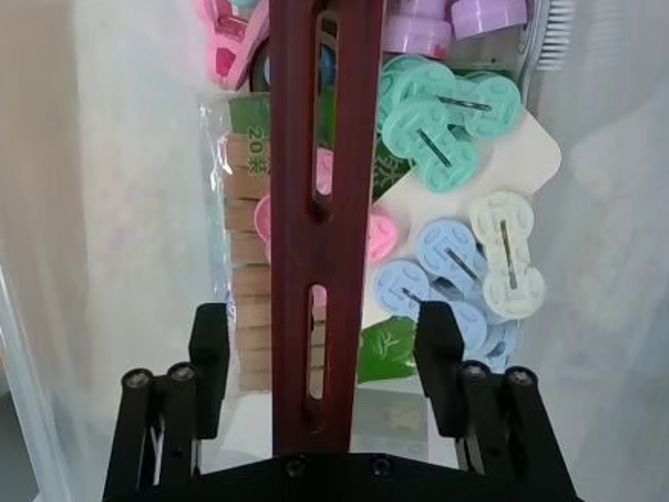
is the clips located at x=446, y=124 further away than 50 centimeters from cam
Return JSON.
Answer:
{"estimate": false}
